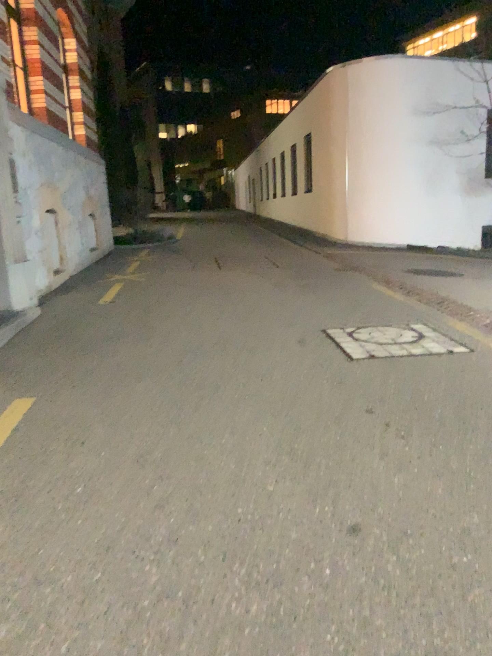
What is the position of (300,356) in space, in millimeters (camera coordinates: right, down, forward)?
(484, 312, 4805)

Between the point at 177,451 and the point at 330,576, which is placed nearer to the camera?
the point at 330,576

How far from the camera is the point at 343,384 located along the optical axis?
4.14 meters

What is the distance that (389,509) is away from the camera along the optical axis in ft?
8.18

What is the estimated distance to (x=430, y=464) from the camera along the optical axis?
290 cm

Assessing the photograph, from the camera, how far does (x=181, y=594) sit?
1.98 meters

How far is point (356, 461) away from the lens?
9.67 feet

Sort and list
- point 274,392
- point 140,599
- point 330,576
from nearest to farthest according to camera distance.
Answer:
point 140,599
point 330,576
point 274,392

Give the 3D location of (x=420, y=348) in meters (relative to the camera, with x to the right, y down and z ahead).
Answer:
(1.52, 0.24, 4.71)

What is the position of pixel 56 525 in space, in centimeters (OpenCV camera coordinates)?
(-84, 91, 244)

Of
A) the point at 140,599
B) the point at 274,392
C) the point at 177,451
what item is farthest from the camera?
the point at 274,392

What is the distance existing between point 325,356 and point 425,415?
1.37 meters

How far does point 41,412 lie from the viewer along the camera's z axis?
373cm

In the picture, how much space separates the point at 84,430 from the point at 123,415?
12.1 inches

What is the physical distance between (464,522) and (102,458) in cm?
188

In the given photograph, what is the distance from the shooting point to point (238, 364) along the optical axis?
4.66 meters

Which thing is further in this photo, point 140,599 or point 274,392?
point 274,392

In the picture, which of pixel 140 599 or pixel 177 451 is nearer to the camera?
pixel 140 599

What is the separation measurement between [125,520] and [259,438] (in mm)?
1034

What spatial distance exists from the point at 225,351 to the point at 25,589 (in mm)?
3093

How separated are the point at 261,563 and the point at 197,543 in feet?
0.97

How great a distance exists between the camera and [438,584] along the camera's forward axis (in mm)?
2037

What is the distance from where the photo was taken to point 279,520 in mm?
2424
